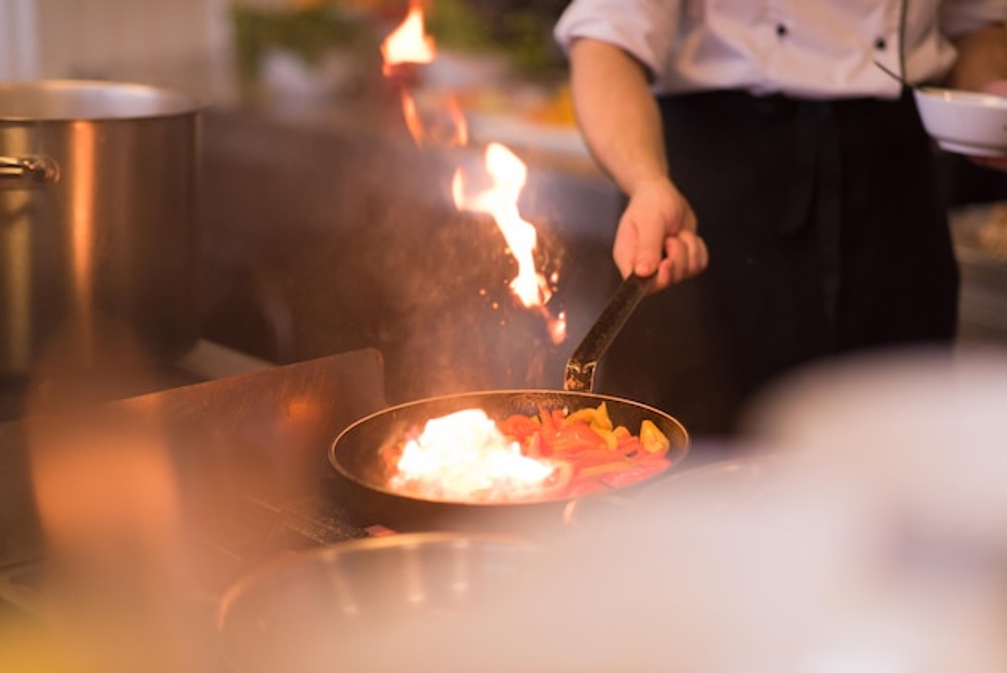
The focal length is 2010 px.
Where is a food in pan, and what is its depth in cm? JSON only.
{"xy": [525, 454], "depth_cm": 163.6}
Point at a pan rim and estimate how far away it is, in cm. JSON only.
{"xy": [499, 395], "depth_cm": 172.7}
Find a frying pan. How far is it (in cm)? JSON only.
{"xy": [496, 404], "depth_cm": 172.8}
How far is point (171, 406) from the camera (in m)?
1.64
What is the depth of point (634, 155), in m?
2.06
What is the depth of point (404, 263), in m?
2.21
